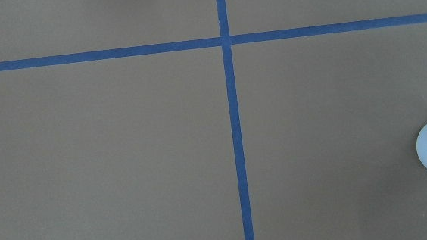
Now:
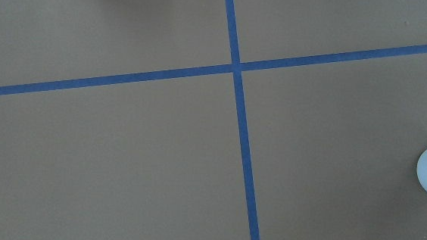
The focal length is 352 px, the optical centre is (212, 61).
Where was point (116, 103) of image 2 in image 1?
[96, 81]
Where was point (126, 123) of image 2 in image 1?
[108, 102]
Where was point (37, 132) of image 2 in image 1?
[12, 113]
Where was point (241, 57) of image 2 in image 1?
[231, 29]
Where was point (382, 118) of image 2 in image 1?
[380, 92]
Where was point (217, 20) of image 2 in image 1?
out of view
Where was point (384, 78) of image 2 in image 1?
[383, 49]
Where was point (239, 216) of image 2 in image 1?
[230, 196]
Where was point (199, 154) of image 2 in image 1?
[187, 134]
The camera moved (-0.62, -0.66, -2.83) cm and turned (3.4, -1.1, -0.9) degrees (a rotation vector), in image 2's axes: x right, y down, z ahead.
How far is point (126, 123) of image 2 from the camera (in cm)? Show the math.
Match in image 1: (108, 102)
Lens distortion: small
Corrected for the turn = (108, 102) rotated by (-3.4, 1.1, 0.9) degrees = (114, 121)
Disparity in x = 114 - 126 = -12 px
Pixels from centre = 114 - 212 = -98 px
Depth = (focal length · move right - pixels from centre · move ahead) / disparity = (352 · (-0.62) - (-98) · (-2.83)) / (-12) = (-218.24 - 277.34) / (-12) = -495.58 / (-12) = 41.3 cm
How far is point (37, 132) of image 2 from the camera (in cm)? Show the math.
Match in image 1: (12, 113)
Lens distortion: small
Corrected for the turn = (12, 113) rotated by (-3.4, 1.1, 0.9) degrees = (18, 131)
Disparity in x = 18 - 37 = -19 px
Pixels from centre = 18 - 212 = -194 px
Depth = (focal length · move right - pixels from centre · move ahead) / disparity = (352 · (-0.62) - (-194) · (-2.83)) / (-19) = (-218.24 - 549.02) / (-19) = -767.26 / (-19) = 40.4 cm
